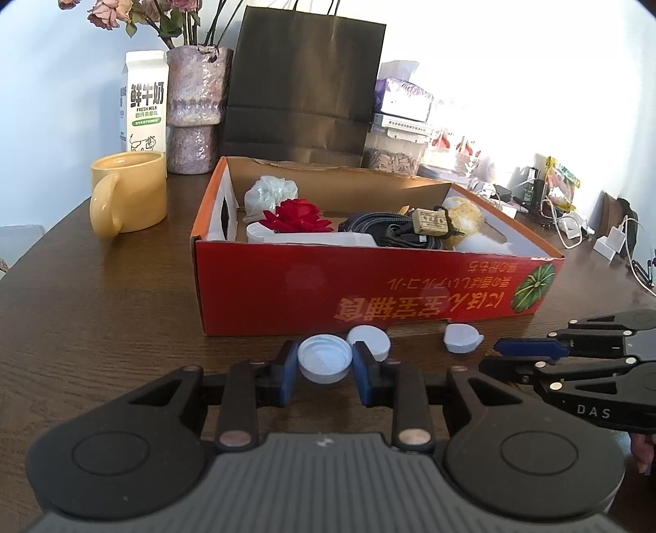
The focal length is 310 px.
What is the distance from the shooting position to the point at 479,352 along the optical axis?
214 mm

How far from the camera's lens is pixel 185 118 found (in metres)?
0.43

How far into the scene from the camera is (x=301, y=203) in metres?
0.26

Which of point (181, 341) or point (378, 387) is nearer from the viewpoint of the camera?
point (378, 387)

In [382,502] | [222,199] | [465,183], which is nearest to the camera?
[382,502]

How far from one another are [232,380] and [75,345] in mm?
159

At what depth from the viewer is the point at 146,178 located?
0.909 feet

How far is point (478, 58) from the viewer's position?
0.54 m

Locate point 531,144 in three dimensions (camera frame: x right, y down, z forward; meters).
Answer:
(0.598, -0.377, 0.685)

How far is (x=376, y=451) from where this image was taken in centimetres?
5.5

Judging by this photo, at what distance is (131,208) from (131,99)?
9.18 inches

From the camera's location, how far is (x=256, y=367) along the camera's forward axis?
0.10m

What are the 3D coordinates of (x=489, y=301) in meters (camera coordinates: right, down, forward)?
(0.140, 0.023, 0.235)

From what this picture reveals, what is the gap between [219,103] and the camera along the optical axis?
1.494 ft

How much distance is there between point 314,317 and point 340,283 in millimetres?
31

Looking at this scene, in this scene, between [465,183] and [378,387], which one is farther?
[465,183]

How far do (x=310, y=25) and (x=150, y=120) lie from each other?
317 mm

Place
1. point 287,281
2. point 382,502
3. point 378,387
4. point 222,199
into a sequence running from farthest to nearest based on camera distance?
point 222,199 > point 287,281 > point 378,387 > point 382,502

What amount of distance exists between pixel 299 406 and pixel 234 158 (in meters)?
0.29

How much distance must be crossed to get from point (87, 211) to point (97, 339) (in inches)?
10.71

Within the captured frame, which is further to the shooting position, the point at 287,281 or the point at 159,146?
the point at 159,146

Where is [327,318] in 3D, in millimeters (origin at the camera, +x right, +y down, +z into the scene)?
(1, 29, 200)

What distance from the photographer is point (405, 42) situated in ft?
1.68
